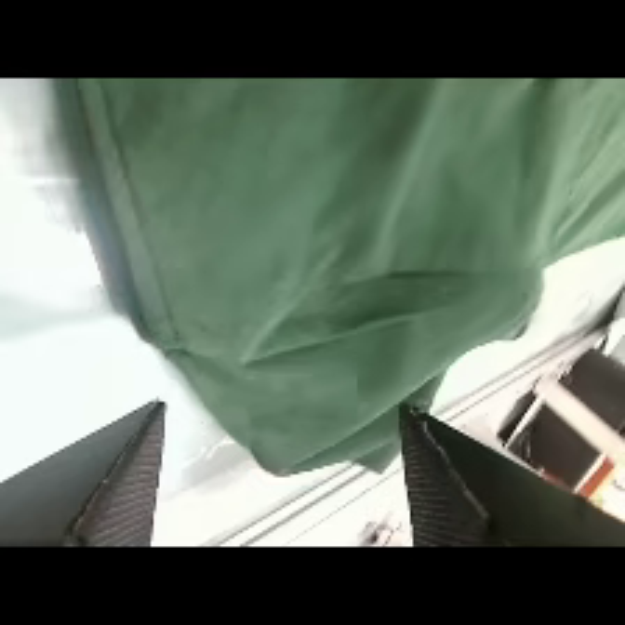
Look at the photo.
In this image, which is closer: pixel column 193, row 523 or pixel column 18, row 302?
Options: pixel column 193, row 523 | pixel column 18, row 302
=> pixel column 18, row 302
Need depth of pixel column 372, row 266 from the camera.
Options: 260 mm | 563 mm
=> 260 mm
How do pixel column 163, row 104 and pixel column 327, row 138 compare, which is closer to the camera?
Options: pixel column 163, row 104 | pixel column 327, row 138
=> pixel column 163, row 104
Report the depth value at pixel column 565, row 475.
Options: 1203 mm | 410 mm | 2061 mm | 703 mm
=> 703 mm
Camera-to-pixel column 57, row 118 range?
Options: 135 mm | 81 mm
=> 135 mm
